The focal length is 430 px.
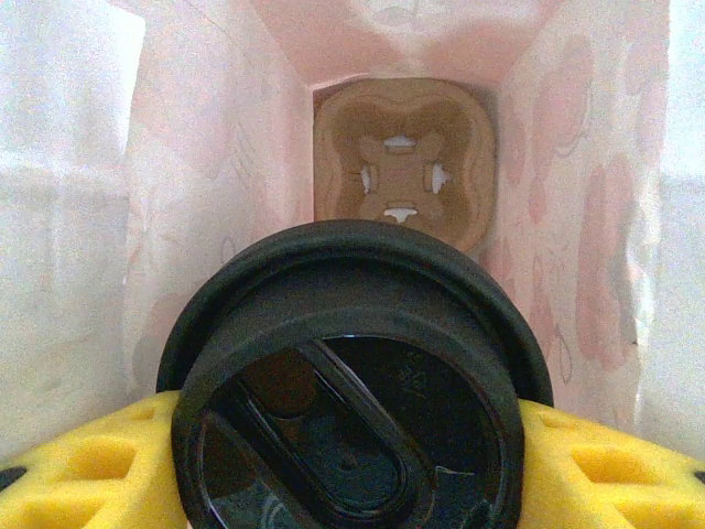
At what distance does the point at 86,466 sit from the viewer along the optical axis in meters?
0.071

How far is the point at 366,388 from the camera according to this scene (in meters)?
0.079

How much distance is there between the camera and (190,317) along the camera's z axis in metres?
0.088

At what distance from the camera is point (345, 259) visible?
3.34 inches

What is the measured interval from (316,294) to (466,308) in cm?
3.0

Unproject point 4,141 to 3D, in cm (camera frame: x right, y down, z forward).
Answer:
(-5.8, -2.0, 7.1)

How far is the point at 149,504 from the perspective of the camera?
0.226 feet

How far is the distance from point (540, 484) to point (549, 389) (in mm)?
22

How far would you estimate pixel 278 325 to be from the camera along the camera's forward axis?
0.071m

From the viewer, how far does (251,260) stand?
3.34 inches

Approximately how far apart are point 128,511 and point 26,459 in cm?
1.9

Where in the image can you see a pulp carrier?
(402, 165)

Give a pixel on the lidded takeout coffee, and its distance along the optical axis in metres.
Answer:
(353, 365), 0.078 metres

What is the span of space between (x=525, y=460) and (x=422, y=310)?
3.6 cm

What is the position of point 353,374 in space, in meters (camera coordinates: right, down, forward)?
(-0.001, 0.020, 0.078)

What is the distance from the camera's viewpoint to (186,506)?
8.0 cm
